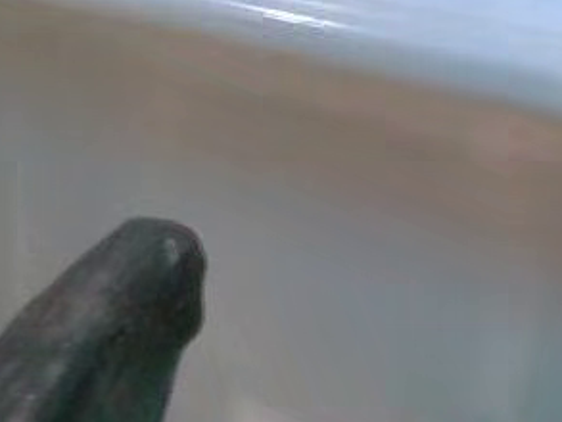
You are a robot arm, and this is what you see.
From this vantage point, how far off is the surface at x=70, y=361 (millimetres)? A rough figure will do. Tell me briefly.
The camera sees the surface at x=70, y=361 at a depth of 69 millimetres.

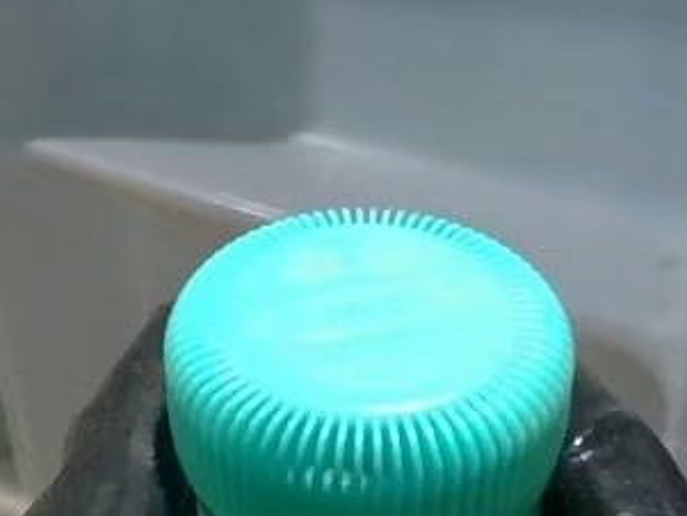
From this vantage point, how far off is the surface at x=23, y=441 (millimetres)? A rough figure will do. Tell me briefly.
The camera sees the surface at x=23, y=441 at a depth of 494 millimetres.

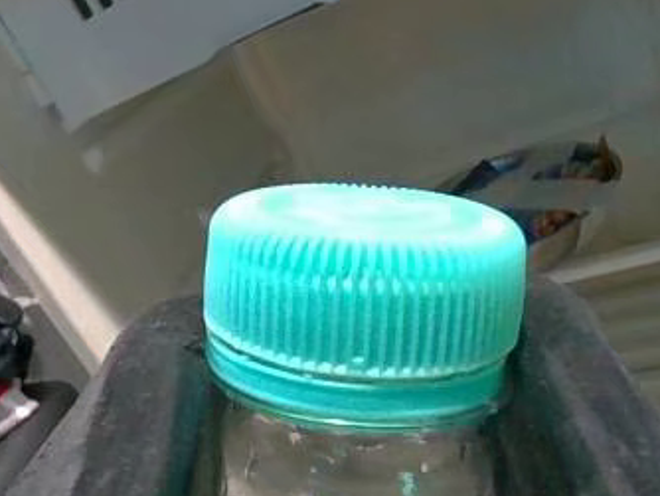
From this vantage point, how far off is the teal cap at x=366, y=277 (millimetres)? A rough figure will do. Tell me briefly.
The camera sees the teal cap at x=366, y=277 at a depth of 67 millimetres.

